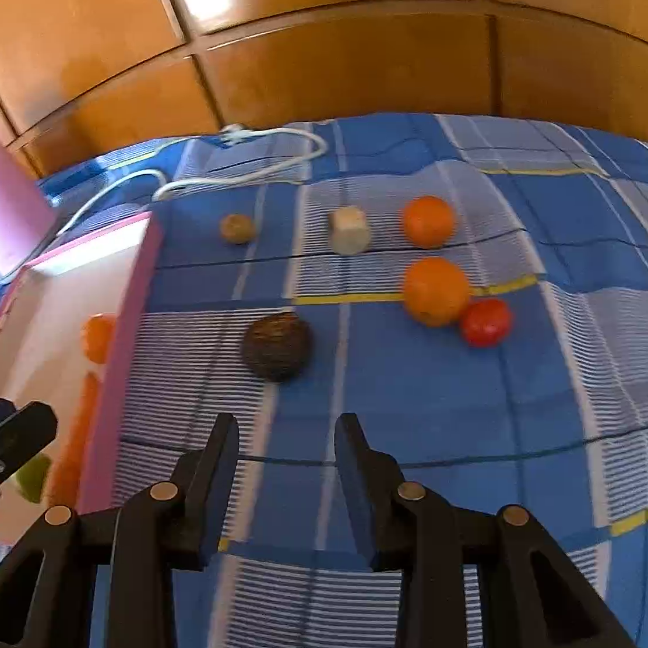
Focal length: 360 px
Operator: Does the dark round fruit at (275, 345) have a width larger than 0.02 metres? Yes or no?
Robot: Yes
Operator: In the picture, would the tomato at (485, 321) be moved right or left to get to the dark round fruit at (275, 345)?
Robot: Left
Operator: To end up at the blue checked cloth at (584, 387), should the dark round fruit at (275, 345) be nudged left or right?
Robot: Right
